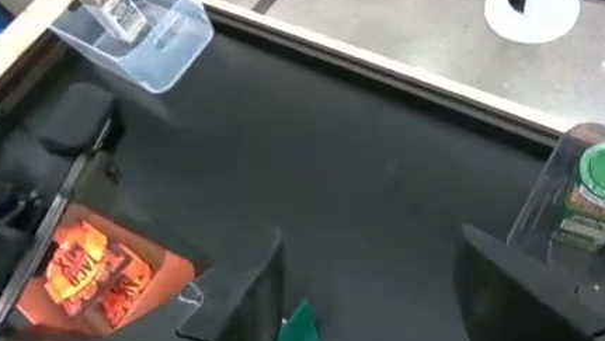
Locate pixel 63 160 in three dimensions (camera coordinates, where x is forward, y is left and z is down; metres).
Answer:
(0.256, 0.129, -0.005)

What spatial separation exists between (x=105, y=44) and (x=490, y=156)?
0.561 meters

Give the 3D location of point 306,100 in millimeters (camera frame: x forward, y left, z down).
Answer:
(540, -6, -83)

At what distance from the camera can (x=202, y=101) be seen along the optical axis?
1.929ft

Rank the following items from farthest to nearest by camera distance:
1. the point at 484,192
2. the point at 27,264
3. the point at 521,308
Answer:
the point at 484,192 → the point at 27,264 → the point at 521,308

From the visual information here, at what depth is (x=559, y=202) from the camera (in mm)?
342

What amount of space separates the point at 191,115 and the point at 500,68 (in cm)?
119.0

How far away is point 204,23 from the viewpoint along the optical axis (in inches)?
24.18

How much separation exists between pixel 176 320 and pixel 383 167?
0.420 m

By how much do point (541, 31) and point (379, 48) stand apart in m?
0.535

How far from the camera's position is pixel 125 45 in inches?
26.55

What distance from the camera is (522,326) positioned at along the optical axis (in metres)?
0.072

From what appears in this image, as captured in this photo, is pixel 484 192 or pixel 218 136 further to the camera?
pixel 218 136

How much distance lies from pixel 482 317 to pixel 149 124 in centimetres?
56.9

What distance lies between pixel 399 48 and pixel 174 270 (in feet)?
4.445

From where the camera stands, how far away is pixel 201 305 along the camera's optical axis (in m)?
0.069

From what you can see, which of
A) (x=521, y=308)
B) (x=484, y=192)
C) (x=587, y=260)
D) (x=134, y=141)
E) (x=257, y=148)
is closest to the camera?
(x=521, y=308)

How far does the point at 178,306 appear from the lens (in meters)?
0.069

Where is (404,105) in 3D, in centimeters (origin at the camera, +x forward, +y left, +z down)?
(49.8, -11.3, -7.1)

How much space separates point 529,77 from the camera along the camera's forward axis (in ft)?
4.569

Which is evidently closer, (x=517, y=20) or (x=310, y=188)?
(x=310, y=188)

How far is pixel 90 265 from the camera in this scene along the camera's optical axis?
480 mm
